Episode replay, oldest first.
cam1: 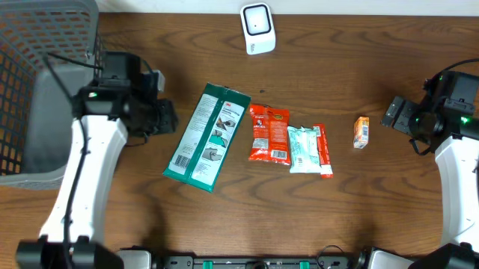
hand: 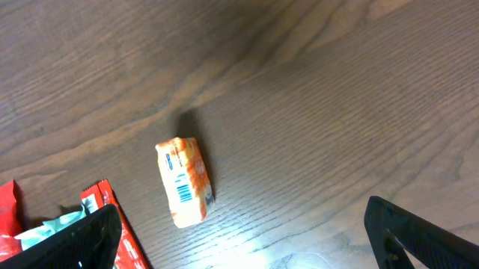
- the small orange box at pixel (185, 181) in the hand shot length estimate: 0.075 m
